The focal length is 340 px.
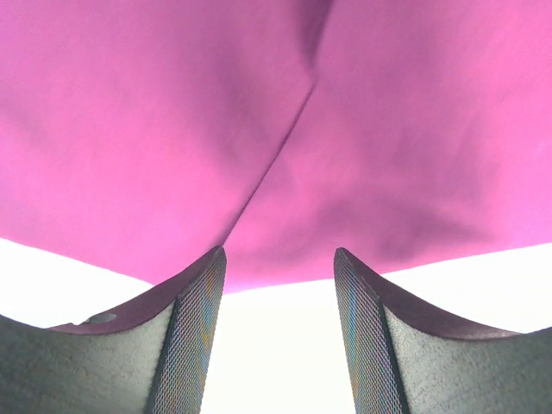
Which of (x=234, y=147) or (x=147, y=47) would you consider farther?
(x=234, y=147)

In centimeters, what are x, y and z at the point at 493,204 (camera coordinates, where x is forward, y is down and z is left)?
(19.6, -0.3, -12.5)

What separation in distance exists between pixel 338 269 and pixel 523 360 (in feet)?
0.336

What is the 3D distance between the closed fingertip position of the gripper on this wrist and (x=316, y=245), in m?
0.078

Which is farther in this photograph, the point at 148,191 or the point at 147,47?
the point at 148,191

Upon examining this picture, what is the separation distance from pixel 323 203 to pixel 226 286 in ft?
0.336

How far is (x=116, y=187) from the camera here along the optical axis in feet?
0.675

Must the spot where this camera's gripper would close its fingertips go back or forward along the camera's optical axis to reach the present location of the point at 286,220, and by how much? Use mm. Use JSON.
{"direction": "forward", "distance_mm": 63}

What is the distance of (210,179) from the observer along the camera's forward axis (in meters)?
0.198

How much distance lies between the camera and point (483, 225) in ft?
0.671

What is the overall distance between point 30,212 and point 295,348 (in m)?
0.227

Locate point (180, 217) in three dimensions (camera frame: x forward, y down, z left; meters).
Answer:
(0.217, 0.005, 0.065)

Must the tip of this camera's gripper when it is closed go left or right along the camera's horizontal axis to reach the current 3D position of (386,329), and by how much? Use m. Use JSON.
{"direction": "right", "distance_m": 0.025}

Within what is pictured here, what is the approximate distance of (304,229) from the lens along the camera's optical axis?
21.6cm

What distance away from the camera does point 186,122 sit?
7.02 inches

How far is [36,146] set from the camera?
7.56 inches

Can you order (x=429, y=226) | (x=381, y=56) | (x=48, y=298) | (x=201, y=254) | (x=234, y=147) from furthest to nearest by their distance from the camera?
(x=48, y=298)
(x=201, y=254)
(x=429, y=226)
(x=234, y=147)
(x=381, y=56)

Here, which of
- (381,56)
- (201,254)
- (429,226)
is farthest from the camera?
(201,254)

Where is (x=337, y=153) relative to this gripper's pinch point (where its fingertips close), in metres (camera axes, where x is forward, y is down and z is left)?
(0.035, -0.051, -0.032)

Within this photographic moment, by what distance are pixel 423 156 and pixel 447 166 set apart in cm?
1.5

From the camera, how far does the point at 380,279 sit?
106 mm

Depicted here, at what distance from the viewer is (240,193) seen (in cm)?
20.3

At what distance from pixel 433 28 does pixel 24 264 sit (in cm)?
30.8

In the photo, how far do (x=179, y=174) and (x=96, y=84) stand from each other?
6.2 cm

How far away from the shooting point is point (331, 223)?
0.695 feet

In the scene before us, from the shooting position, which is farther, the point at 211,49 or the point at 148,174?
the point at 148,174

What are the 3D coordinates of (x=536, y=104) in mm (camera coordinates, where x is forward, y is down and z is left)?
(162, -51, -124)
